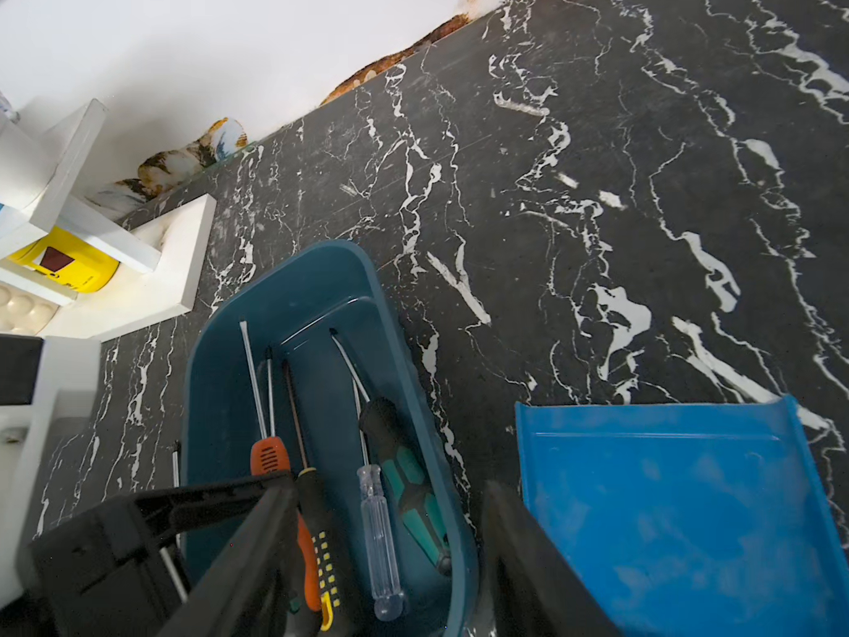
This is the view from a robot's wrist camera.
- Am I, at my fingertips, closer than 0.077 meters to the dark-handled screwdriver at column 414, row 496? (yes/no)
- No.
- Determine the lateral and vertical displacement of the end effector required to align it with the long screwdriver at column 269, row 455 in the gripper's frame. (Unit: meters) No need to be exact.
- Left by 0.08 meters, down by 0.12 meters.
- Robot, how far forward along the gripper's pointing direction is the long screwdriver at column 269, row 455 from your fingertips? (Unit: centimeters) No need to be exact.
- Roughly 12 centimeters.
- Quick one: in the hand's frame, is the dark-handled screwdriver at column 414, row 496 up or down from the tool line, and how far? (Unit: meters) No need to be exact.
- Down by 0.12 meters.
